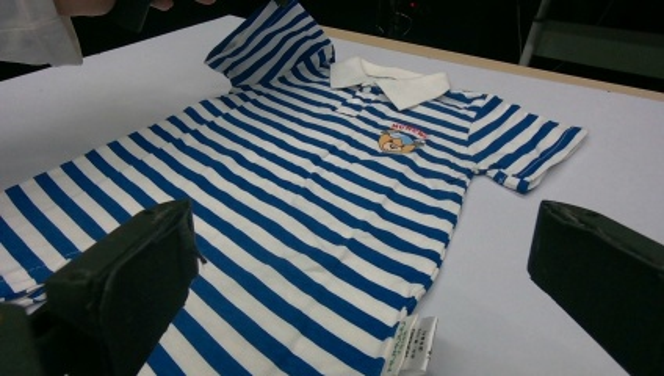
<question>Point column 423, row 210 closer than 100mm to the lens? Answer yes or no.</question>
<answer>No</answer>
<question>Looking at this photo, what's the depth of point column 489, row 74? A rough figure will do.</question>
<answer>16in</answer>
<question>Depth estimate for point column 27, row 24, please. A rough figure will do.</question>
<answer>9in</answer>
